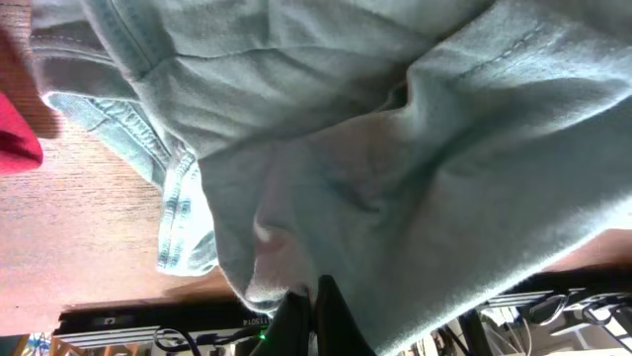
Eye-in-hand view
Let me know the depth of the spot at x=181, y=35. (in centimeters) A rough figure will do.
10 cm.
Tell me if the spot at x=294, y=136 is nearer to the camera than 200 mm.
Yes
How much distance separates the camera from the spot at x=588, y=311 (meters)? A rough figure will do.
It's about 0.42 m away.
